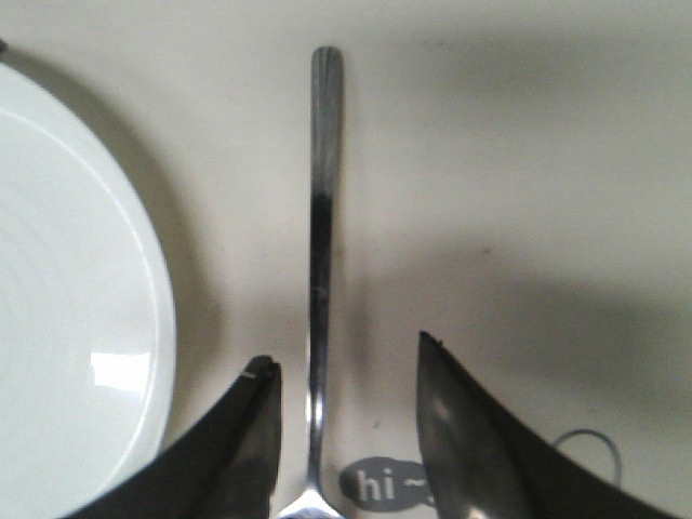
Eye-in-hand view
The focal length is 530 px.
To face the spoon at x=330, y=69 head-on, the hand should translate 7 millimeters to the left and 64 millimeters up.
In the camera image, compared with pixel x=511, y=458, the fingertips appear higher.
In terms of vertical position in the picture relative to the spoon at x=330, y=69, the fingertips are further down.
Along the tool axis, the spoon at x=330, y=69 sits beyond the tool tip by 78 millimeters.
